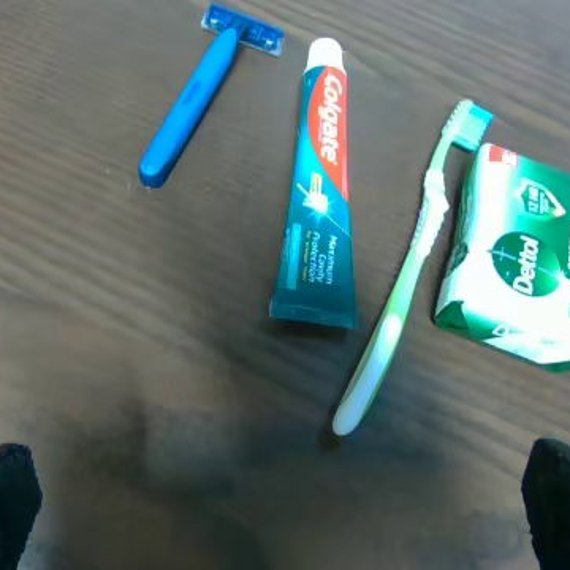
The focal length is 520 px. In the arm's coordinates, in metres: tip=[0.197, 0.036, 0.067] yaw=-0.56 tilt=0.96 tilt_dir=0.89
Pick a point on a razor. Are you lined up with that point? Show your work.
Razor: pixel (193, 103)
Spot straight below the gripper: (221, 507)
Error right in the image ≈ -0.022 m
Error up in the image ≈ 0.162 m
Image right, in the arm's axes = (cos(yaw), sin(yaw)) = (cos(-0.56), sin(-0.56)) = (0.847, -0.531)
Image up, in the arm's axes = (-sin(yaw), cos(yaw)) = (0.531, 0.847)
Move = error right * image right + error up * image up = -0.022 * (0.847, -0.531) + 0.162 * (0.531, 0.847) = (0.067, 0.149) m
Goal = tip + move = (0.197, 0.036) + (0.067, 0.149) = (0.264, 0.185) m
Length of the move = sqrt(0.067^2 + 0.149^2) = 0.163 m
Lined up (within 0.02 m)? 0.163 >= 0.02, so no
